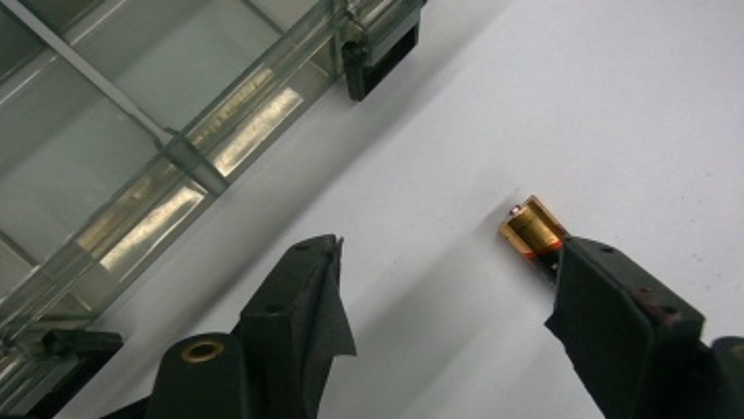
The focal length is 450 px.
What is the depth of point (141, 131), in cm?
12.6
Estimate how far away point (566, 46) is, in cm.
14.7
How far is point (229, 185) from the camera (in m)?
0.13
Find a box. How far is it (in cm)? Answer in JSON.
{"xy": [119, 133], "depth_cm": 12.5}
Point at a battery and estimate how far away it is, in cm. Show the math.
Location: (529, 229)
Edges: (521, 253), (556, 217)
Size in the image = √((556 − 521)² + (253 − 217)²) = 50 px
Actual size ≈ 1.4 cm
Distance = focal length × actual size / size in the image = 450 × 1.4 / 50 = 12.6 cm
